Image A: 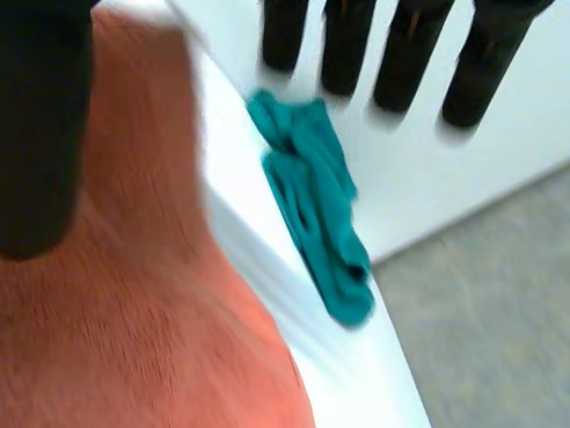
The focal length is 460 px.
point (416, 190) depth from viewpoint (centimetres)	76.5
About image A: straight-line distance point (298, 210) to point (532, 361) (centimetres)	39.0
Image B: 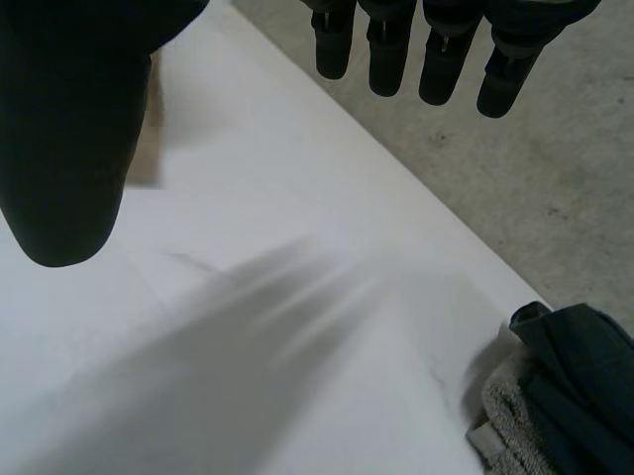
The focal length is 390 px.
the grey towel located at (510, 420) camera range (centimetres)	26.1
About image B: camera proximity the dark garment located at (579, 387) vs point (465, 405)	dark garment located at (579, 387)
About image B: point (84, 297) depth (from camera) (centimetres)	20.0
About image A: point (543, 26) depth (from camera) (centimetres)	61.3
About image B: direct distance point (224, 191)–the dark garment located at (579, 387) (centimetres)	28.6
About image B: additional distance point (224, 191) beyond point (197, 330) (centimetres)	10.5
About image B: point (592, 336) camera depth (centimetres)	23.6
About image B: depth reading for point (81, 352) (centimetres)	18.1
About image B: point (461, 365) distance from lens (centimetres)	34.5
